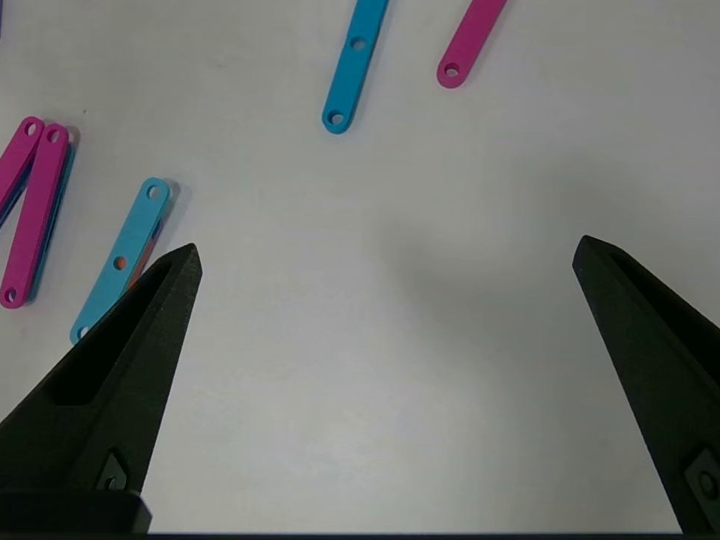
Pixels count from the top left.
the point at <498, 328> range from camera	27.4 cm
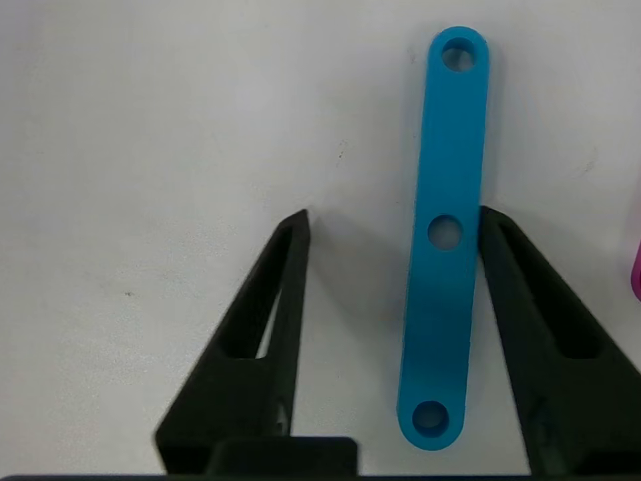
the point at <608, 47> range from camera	12.3 cm
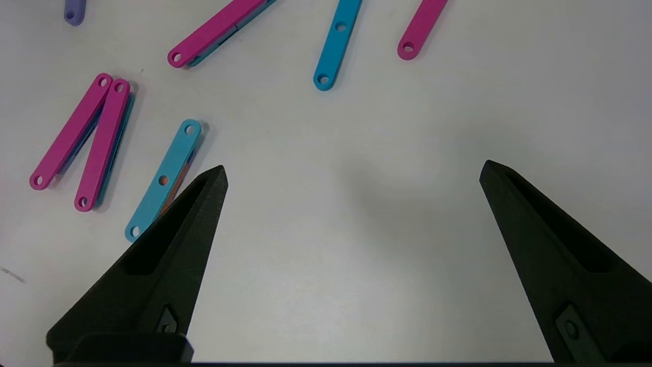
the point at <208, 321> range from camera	27.3 cm
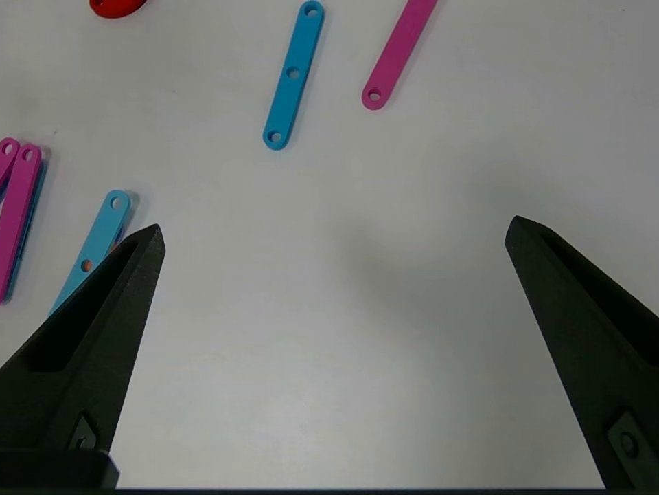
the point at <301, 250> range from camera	30.7 cm
